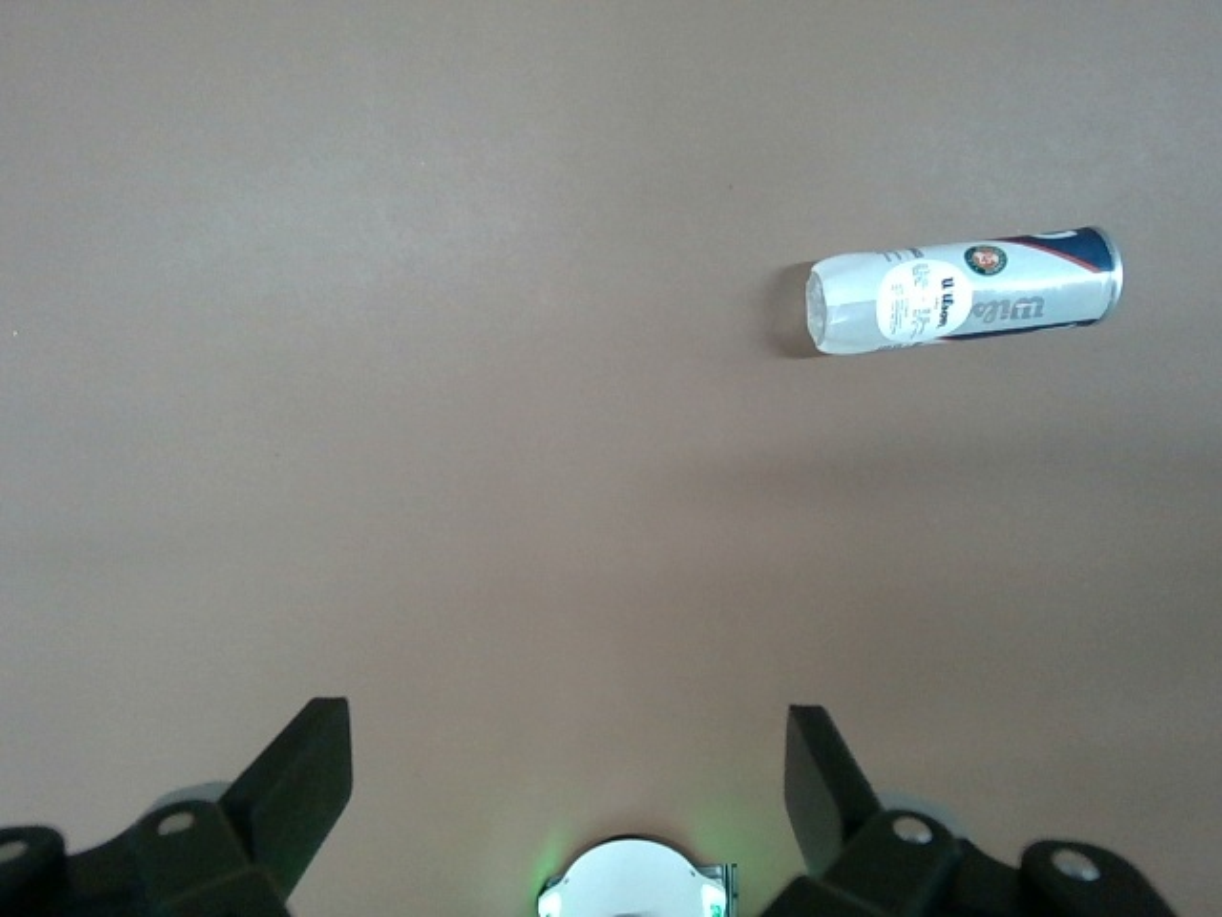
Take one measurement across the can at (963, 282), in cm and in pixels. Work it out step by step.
Physical size ≈ 7.0 cm
Edges: (959, 243), (969, 338)
Size in pixels = √((969 - 959)² + (338 - 243)²) = 96 px
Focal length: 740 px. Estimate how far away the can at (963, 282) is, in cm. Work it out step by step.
Distance = focal length × physical size / size in pixels = 740 × 7.0 / 96 = 54.0 cm
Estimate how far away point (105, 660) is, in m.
0.680
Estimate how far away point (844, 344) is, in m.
0.555
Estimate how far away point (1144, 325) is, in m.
0.611
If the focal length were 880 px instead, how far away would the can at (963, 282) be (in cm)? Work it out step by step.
Distance = focal length × physical size / size in pixels = 880 × 7.0 / 96 = 64.2 cm
